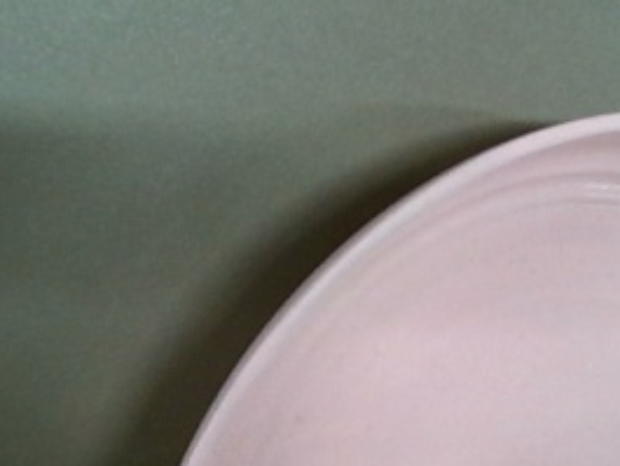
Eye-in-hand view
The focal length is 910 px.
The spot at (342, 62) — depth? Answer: about 16.6 centimeters
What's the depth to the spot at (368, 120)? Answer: about 17.1 centimeters
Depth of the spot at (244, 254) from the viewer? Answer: about 16.6 centimeters
